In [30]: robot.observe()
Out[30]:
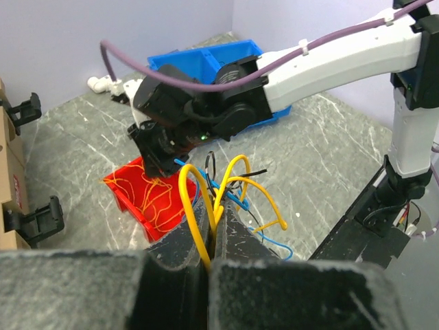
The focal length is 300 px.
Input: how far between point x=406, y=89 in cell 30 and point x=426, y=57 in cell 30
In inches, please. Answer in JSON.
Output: {"answer_in": 3.3}
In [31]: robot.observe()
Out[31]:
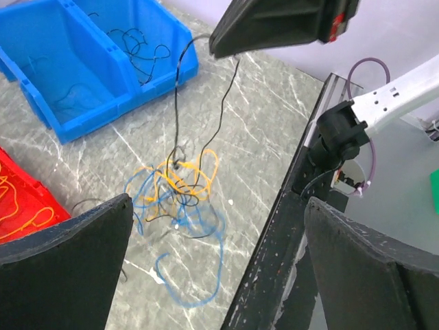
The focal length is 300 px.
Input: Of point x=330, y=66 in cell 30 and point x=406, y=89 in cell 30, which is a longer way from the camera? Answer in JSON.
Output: {"answer": "point x=406, y=89 in cell 30"}
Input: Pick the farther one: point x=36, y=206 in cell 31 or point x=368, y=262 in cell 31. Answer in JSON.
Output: {"answer": "point x=36, y=206 in cell 31"}
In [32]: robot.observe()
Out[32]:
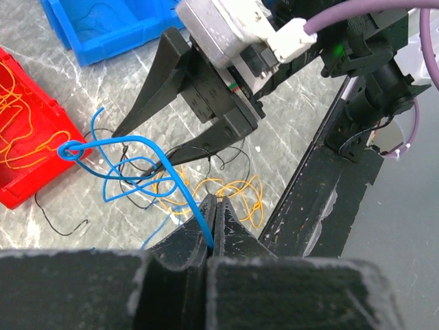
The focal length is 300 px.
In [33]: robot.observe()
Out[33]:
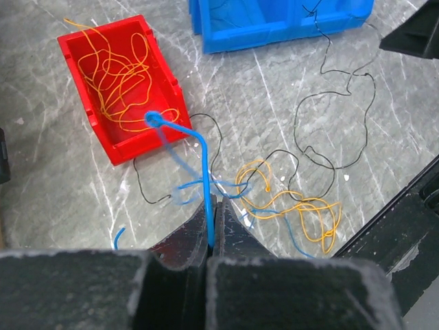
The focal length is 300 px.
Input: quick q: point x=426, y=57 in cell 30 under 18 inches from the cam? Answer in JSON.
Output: {"answer": true}
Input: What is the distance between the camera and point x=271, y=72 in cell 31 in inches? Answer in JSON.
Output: {"answer_in": 28.9}
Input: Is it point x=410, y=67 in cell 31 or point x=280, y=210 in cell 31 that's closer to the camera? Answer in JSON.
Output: {"answer": "point x=280, y=210 in cell 31"}
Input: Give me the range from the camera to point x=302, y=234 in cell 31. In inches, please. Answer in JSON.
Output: {"answer_in": 20.8}
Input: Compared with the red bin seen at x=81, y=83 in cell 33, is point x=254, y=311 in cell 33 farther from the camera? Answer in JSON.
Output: {"answer": false}
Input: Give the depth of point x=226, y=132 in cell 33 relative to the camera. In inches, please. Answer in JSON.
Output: {"answer_in": 18.5}
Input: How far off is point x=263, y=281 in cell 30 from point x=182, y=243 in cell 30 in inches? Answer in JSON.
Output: {"answer_in": 2.3}
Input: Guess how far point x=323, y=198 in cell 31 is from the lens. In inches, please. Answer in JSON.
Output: {"answer_in": 22.4}
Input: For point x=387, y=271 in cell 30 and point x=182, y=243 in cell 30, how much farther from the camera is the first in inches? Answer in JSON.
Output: {"answer_in": 18.6}
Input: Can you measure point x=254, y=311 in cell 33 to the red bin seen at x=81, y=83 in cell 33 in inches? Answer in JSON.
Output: {"answer_in": 16.3}
